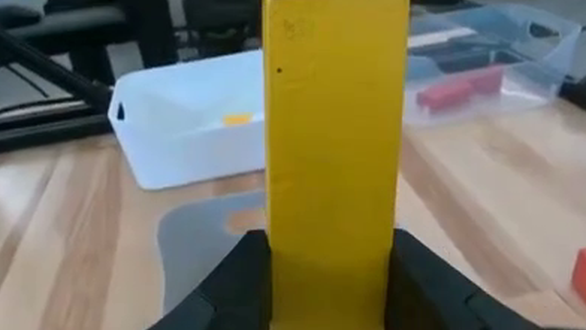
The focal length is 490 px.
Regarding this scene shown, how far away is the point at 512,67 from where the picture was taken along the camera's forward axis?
1.689 feet

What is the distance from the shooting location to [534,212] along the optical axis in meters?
0.39

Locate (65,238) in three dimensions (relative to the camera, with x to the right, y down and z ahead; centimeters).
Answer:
(-20.2, 6.5, 41.5)

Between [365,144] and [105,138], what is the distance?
21.98 inches

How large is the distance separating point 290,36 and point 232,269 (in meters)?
0.04

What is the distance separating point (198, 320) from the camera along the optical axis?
2.56 inches

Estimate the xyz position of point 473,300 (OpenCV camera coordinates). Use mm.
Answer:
(26, 20, 73)

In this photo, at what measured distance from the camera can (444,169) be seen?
0.46 m

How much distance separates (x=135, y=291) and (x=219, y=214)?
10.5cm

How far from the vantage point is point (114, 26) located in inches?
36.31

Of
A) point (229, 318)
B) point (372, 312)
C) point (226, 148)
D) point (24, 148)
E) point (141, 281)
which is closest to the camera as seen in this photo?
point (229, 318)

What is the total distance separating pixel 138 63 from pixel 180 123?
1.588 ft

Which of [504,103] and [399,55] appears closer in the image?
[399,55]

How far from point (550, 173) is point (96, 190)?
42.7 cm

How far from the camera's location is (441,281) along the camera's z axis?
0.260 ft

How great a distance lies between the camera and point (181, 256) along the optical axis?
301 mm

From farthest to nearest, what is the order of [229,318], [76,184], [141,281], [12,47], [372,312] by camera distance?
[12,47]
[76,184]
[141,281]
[372,312]
[229,318]

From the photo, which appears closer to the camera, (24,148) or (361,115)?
(361,115)

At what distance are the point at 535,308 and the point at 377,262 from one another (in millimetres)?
266

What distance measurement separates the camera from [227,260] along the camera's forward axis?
0.291ft

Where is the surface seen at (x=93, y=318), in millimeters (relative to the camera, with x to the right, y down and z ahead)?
(-141, 108, 331)

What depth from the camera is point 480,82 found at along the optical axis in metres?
0.52

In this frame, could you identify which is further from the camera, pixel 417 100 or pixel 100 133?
pixel 100 133
